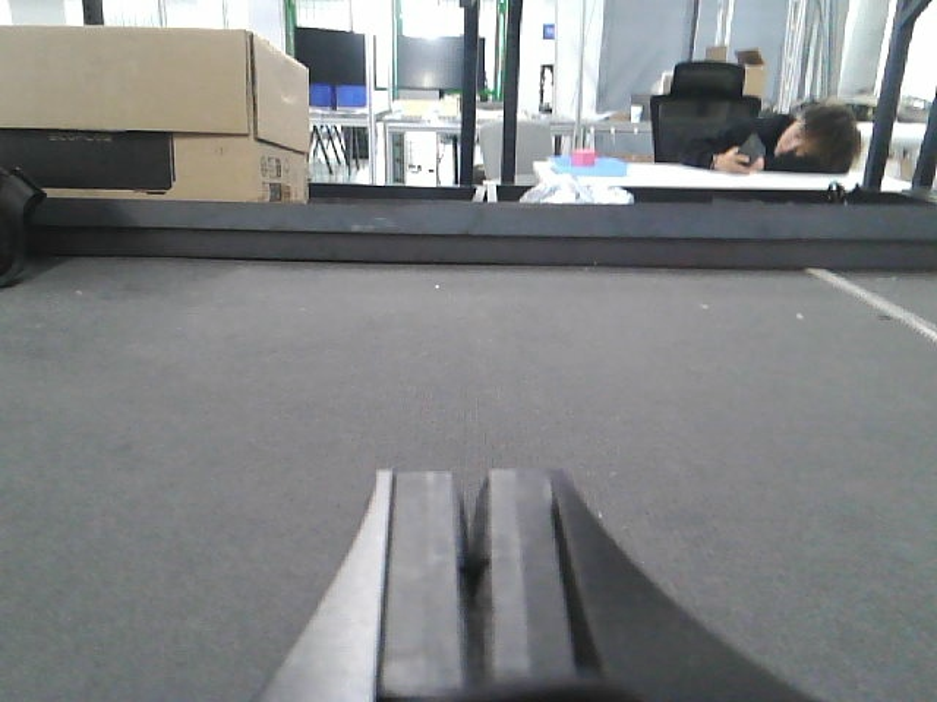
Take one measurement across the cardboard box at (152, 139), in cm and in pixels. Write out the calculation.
Physical size ~ 20.9 cm
Opposite edges: (151, 198), (156, 30)
Size in the image = sqrt((156 - 151)**2 + (198 - 30)**2) = 168 px
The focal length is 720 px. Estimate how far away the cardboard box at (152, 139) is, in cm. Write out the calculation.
Depth = focal length * physical size / size in the image = 720 * 20.9 / 168 = 89.6 cm
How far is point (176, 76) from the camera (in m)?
0.920
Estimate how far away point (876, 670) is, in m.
0.307
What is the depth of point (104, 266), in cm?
91.6
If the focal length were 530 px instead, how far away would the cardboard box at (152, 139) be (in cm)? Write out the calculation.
Depth = focal length * physical size / size in the image = 530 * 20.9 / 168 = 65.9 cm
